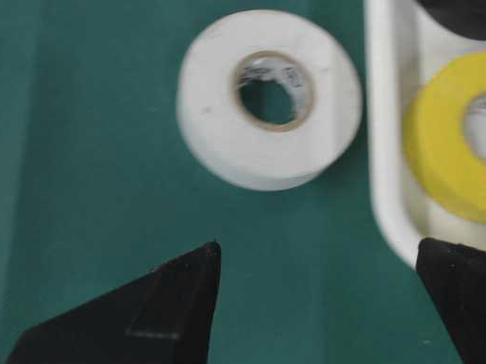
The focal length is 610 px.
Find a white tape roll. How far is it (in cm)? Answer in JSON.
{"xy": [260, 44], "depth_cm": 26.1}
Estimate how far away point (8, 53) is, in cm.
26.2
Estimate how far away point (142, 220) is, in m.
0.255
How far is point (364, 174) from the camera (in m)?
0.275
